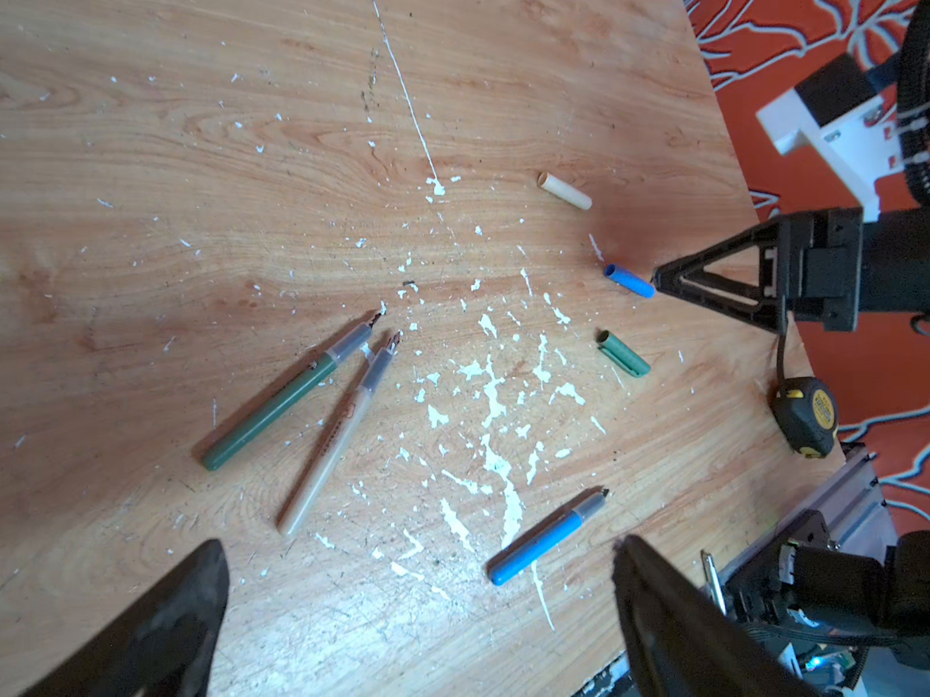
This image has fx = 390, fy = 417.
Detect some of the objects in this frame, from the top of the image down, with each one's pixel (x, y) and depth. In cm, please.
1. blue marker: [621, 276], 36.9 cm
2. green marker: [317, 371], 22.3 cm
3. black tape measure: [804, 409], 43.2 cm
4. blue marker: [511, 561], 25.1 cm

